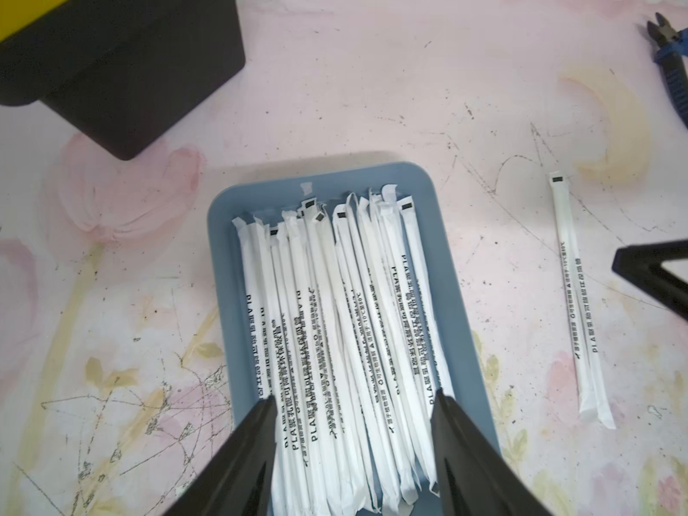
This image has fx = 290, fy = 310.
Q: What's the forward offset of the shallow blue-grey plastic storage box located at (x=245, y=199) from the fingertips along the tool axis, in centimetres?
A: 16.1 centimetres.
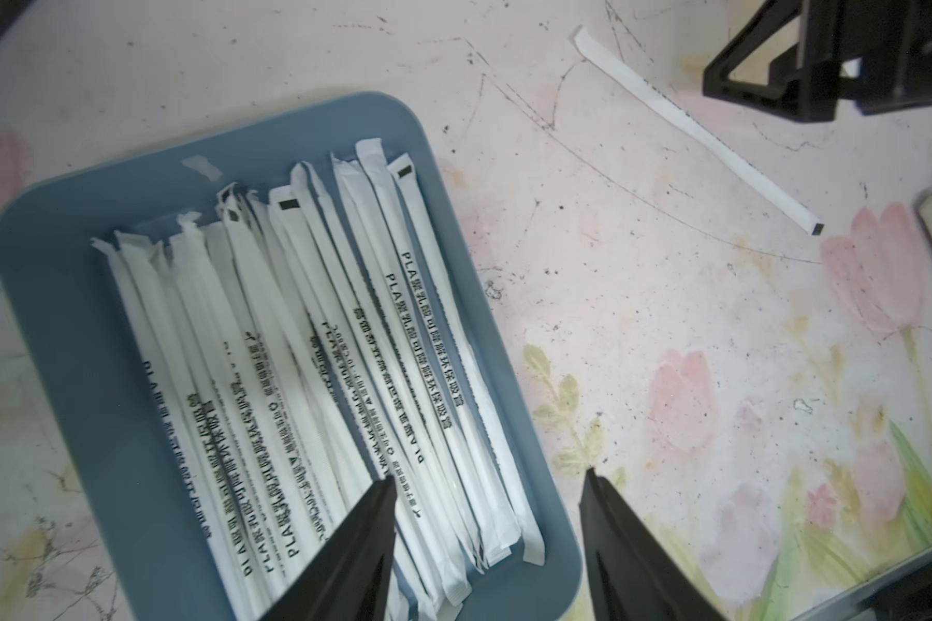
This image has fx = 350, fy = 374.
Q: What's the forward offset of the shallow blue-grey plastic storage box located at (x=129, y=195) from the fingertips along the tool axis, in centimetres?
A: 10.6 centimetres.
